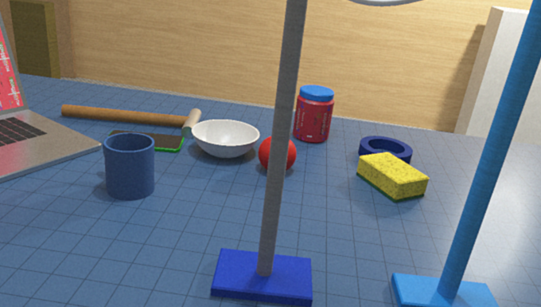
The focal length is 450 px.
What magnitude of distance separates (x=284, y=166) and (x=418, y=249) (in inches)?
11.26

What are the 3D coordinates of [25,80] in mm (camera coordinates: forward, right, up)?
(1139, -613, 183)

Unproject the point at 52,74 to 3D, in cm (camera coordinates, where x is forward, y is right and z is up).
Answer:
(233.2, -111.6, 40.3)

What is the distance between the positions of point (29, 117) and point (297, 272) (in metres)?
0.654

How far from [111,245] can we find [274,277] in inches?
8.53

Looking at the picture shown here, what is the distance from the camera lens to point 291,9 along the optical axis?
1.345 feet

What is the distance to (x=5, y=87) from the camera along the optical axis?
0.899 meters

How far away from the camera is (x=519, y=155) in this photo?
102.7cm

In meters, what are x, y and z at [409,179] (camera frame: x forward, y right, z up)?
(0.761, 0.235, -0.043)

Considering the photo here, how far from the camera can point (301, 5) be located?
0.408 m

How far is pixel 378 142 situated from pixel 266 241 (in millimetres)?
523

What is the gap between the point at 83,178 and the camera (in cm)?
72.9

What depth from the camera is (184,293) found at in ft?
1.696

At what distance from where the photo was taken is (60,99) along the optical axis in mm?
1043

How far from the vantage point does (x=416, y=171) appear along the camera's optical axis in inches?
31.25

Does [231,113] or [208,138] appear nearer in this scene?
[208,138]

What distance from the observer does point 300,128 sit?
3.122 feet

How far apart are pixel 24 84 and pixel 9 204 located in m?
0.576

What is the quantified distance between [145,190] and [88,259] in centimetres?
15.9
